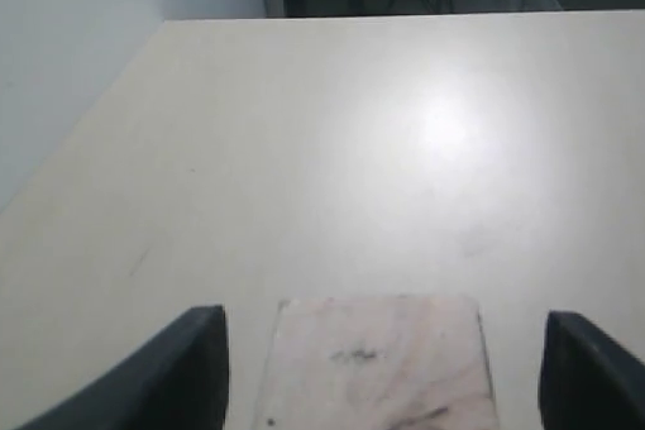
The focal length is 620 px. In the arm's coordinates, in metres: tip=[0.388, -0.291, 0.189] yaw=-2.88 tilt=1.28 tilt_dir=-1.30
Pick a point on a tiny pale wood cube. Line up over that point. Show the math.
Tiny pale wood cube: at (377, 419)
Going straight down, the gripper lands at: (392, 354)
Gap right in the picture ≈ -0.002 m
Gap up in the picture ≈ -0.020 m
Picture right, in the arm's axes = (cos(yaw), sin(yaw)) = (cos(-2.88), sin(-2.88)) = (-0.966, -0.259)
Picture up, in the arm's axes = (-sin(yaw), cos(yaw)) = (0.259, -0.966)
Move = gap right * picture right + gap up * picture up = -0.002 * (-0.966, -0.259) + (-0.020) * (0.259, -0.966) = (-0.003, 0.020) m
Target = tip + move = (0.388, -0.291) + (-0.003, 0.020) = (0.385, -0.271) m
Distance to move = sqrt((-0.003)^2 + 0.020^2) = 0.02022 m
Lined up to begin with (within 0.02 m)? 0.02022 >= 0.02, so no
